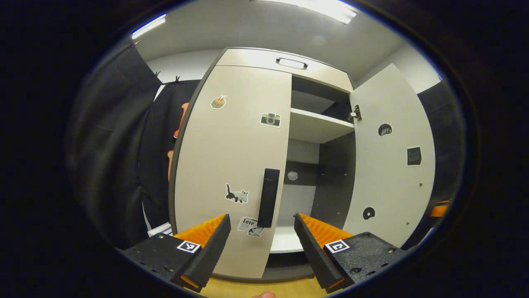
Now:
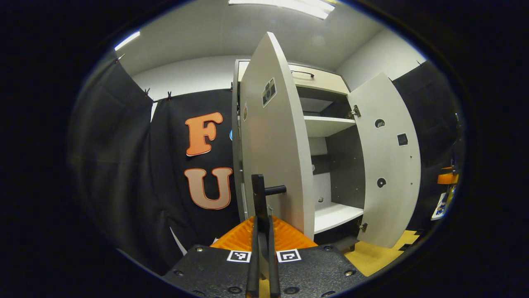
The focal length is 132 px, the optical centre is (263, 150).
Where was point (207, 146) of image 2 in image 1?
hidden
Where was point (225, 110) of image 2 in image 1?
hidden
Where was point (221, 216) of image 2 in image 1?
hidden
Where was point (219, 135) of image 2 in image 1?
hidden
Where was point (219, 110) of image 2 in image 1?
hidden
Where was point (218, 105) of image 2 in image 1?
hidden
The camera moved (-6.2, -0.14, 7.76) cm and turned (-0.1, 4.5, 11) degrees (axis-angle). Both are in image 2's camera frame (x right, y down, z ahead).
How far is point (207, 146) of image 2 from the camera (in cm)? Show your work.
Same point in image 1: hidden, so can't triangulate
Depth by eye ~ 27.7 cm
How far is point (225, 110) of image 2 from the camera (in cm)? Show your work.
Same point in image 1: hidden, so can't triangulate
Depth by eye ~ 30.3 cm
